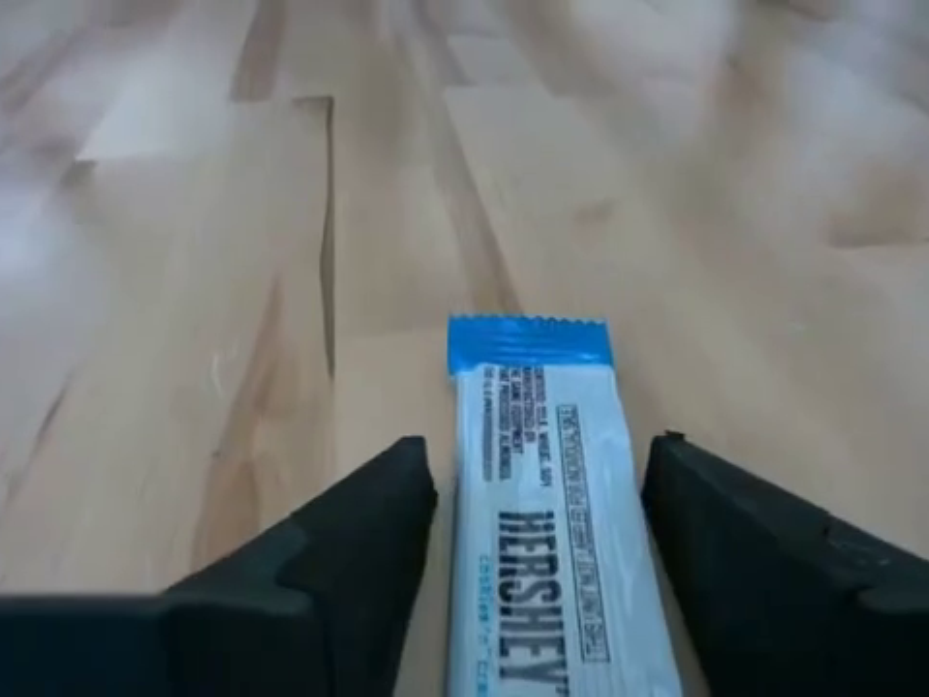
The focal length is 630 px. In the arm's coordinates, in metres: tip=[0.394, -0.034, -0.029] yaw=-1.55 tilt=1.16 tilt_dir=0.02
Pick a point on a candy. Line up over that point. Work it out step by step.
Candy: at (539, 523)
Going straight down, the gripper lands at: (541, 464)
Error right in the image ~ -0.001 m
Error up in the image ~ -0.016 m
Image right, in the arm's axes = (cos(yaw), sin(yaw)) = (cos(-1.55), sin(-1.55)) = (0.021, -1.000)
Image up, in the arm's axes = (-sin(yaw), cos(yaw)) = (1.000, 0.021)
Move = error right * image right + error up * image up = -0.001 * (0.021, -1.000) + (-0.016) * (1.000, 0.021) = (-0.016, 0.001) m
Goal = tip + move = (0.394, -0.034) + (-0.016, 0.001) = (0.378, -0.033) m
Distance to move = sqrt((-0.016)**2 + 0.001**2) = 0.016 m
Already lined up (within 0.02 m)? 0.016 < 0.02, so yes
